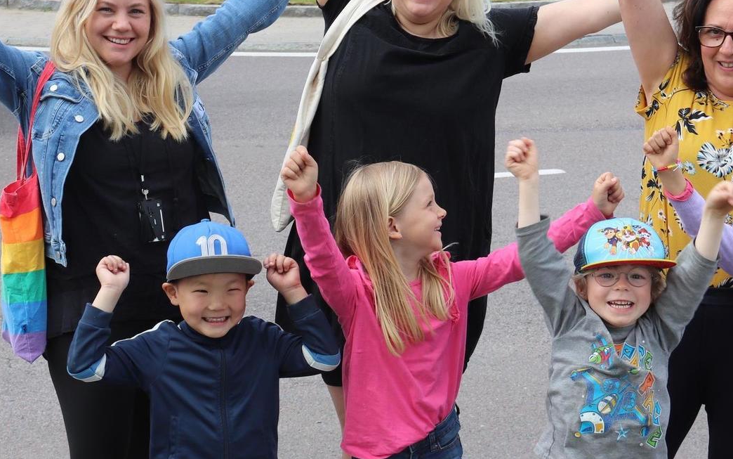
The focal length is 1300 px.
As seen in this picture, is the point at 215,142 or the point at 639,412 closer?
the point at 639,412

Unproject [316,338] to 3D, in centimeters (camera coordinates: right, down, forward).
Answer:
(-12, 26, 310)

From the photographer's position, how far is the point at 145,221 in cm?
326

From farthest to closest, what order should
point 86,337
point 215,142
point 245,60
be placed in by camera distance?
point 245,60 > point 215,142 > point 86,337

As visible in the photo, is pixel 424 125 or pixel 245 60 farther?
pixel 245 60

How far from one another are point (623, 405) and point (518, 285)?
11.4 feet

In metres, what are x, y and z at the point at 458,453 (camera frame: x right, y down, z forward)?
(0.23, 0.55, 3.23)

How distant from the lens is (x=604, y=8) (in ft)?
11.3

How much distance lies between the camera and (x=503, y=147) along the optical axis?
29.8 feet

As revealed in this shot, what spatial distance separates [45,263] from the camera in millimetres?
3271

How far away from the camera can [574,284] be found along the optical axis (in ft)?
10.5

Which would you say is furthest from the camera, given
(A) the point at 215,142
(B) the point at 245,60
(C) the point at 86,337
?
(B) the point at 245,60

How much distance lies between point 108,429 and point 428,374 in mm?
812

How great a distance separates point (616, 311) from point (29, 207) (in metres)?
1.44

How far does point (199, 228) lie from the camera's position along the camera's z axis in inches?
121

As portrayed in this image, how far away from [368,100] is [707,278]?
96cm

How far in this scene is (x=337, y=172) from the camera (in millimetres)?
3398

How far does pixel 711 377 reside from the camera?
10.7 feet

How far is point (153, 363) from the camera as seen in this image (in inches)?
121

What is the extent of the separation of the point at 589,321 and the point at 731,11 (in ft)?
2.69

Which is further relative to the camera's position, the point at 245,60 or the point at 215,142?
the point at 245,60

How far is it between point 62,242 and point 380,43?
36.7 inches

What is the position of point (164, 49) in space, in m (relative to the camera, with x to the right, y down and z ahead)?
(-0.52, -0.46, 3.36)
